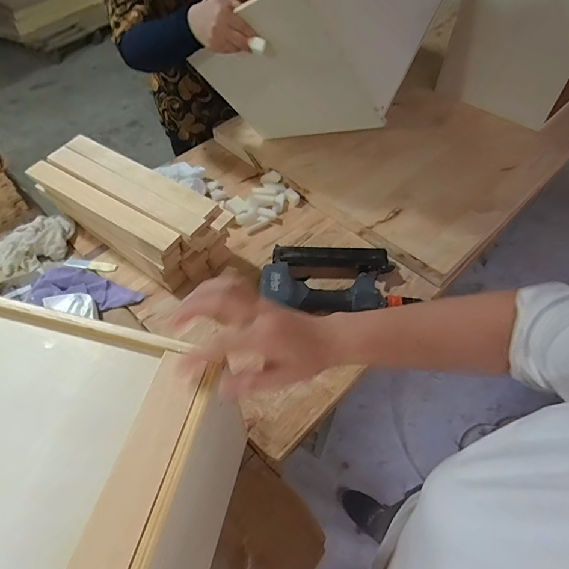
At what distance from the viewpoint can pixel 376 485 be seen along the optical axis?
123.4cm

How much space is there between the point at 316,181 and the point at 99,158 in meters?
0.47

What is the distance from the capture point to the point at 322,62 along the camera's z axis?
0.61 meters

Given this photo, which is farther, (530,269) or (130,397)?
(530,269)

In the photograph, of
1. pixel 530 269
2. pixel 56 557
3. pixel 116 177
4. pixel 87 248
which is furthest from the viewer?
pixel 530 269

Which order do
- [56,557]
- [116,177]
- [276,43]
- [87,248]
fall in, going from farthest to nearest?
[87,248] → [116,177] → [276,43] → [56,557]

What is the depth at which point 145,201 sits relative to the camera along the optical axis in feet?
2.13

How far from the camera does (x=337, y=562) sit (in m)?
1.12

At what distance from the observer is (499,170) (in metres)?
0.87

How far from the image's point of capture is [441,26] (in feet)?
4.04

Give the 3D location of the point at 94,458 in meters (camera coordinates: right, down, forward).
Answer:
(-0.152, 0.139, 0.308)

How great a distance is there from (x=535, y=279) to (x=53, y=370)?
1.93m

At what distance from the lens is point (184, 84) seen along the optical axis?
1.00 metres

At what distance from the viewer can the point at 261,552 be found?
0.48 m

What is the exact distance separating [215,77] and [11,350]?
0.64m

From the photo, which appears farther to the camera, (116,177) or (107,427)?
(116,177)

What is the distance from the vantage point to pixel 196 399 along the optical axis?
32.2 centimetres

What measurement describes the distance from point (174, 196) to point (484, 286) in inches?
58.03

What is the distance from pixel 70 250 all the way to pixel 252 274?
14.89 inches

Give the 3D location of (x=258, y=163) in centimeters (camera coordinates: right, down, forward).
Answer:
(-6.2, -27.9, 90.6)

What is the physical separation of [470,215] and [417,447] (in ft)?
2.89

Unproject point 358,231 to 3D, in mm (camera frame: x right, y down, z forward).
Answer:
(145, -105, 790)

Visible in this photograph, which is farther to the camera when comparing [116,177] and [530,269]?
[530,269]
